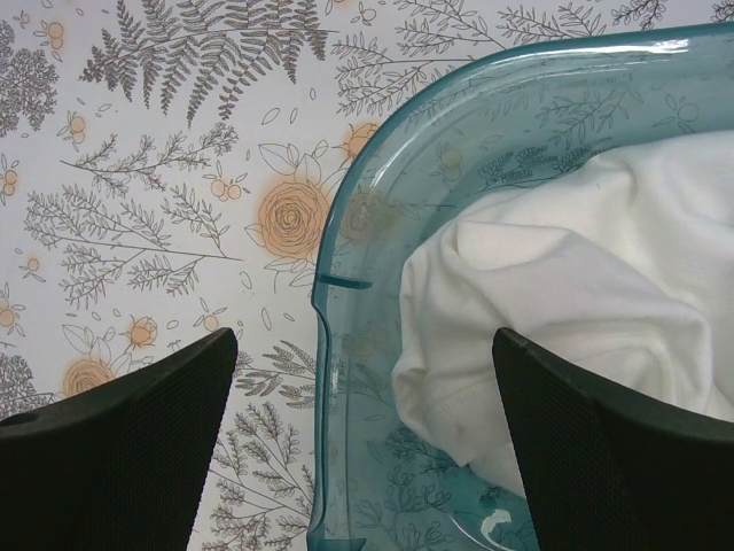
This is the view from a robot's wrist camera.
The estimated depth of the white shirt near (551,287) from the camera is 0.143 metres.
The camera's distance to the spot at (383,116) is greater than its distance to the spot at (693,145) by 0.075 metres.
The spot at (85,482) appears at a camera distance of 0.071 metres.
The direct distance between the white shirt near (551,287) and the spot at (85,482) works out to 0.130 metres.
